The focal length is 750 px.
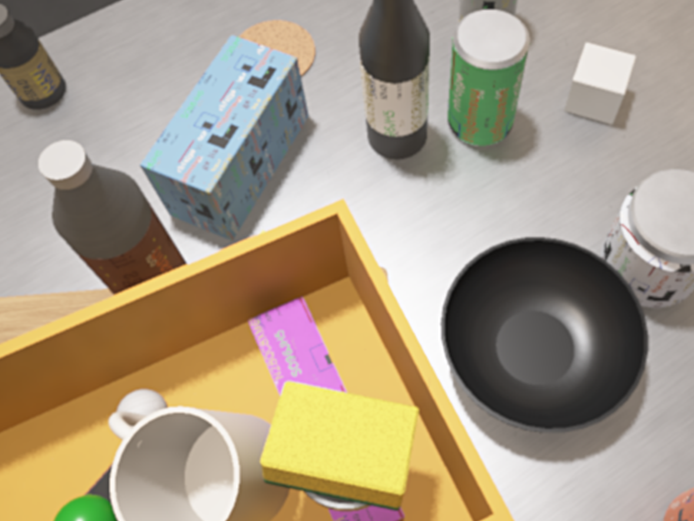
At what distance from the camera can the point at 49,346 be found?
1.813ft

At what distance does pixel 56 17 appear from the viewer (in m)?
1.661

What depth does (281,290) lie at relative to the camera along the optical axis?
25.06 inches

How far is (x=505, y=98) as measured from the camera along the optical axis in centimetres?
65.8

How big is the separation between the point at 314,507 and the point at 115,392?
0.195 m

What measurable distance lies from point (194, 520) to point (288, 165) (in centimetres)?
33.4

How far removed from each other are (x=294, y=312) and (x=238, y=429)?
0.130m

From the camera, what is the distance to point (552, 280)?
64.2 centimetres

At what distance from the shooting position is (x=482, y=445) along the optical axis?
60.1 centimetres

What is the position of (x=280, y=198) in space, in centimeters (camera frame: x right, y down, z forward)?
(-6.3, -5.9, 71.6)

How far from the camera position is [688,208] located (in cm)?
56.8

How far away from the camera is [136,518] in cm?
50.7

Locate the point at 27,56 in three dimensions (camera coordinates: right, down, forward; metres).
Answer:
(-0.300, -0.193, 0.725)

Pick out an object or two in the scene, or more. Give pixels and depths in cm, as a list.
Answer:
- cube (600, 83): 68.6 cm
- bowl (544, 335): 63.2 cm
- can (486, 76): 62.8 cm

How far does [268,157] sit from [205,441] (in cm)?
26.4
